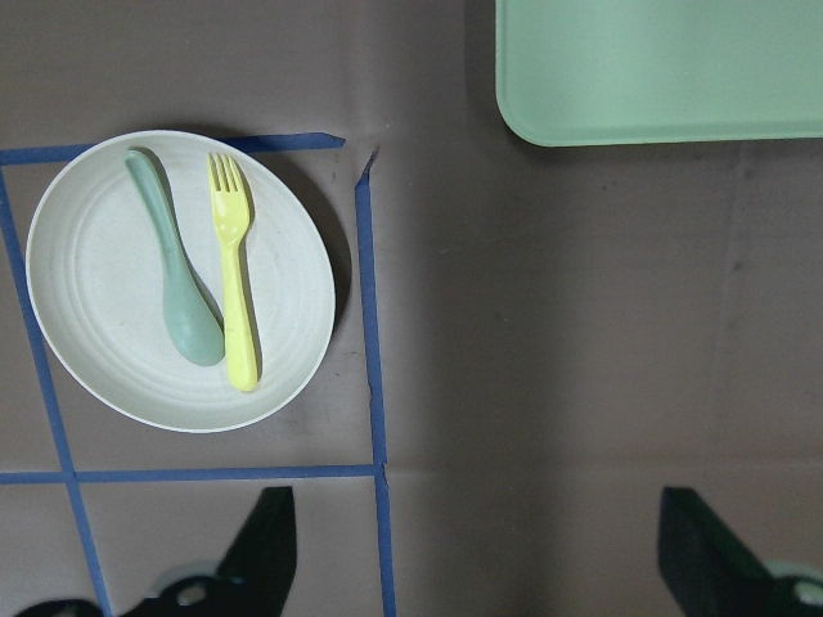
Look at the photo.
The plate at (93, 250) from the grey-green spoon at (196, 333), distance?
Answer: 8.7 cm
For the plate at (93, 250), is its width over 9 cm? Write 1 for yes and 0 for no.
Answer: 1
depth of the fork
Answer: 37.6 cm
